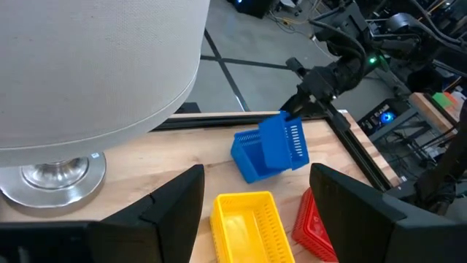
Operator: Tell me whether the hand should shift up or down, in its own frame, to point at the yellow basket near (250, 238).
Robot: Move down.
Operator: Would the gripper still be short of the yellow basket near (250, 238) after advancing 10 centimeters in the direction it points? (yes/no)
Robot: Yes.
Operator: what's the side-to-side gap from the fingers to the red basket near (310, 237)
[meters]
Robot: 0.131 meters right, more or less.
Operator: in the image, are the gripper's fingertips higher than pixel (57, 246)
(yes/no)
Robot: Yes.
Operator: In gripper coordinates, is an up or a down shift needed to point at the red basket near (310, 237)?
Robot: For pointing at the red basket near (310, 237), the required vertical shift in the gripper frame is down.
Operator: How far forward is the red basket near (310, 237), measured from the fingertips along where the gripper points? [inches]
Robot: Roughly 10.1 inches.
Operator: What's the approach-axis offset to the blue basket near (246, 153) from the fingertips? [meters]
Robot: 0.387 meters more.
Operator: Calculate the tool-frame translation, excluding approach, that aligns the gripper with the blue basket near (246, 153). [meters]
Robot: It's 0.013 meters right and 0.165 meters down in the gripper's frame.
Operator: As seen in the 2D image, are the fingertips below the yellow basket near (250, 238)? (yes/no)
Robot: No.
